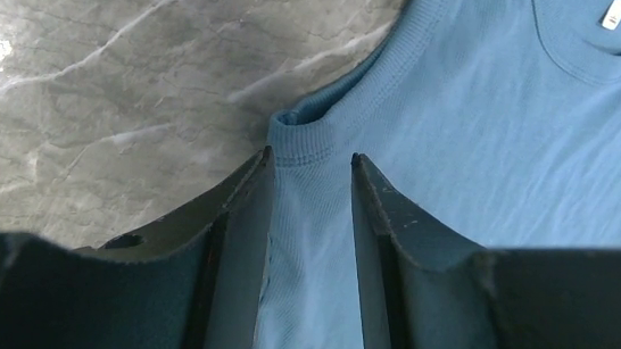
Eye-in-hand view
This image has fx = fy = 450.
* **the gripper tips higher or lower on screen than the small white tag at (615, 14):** Lower
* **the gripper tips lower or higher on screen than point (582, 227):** Higher
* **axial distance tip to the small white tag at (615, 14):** 0.12m
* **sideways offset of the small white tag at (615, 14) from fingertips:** Right: 0.16m
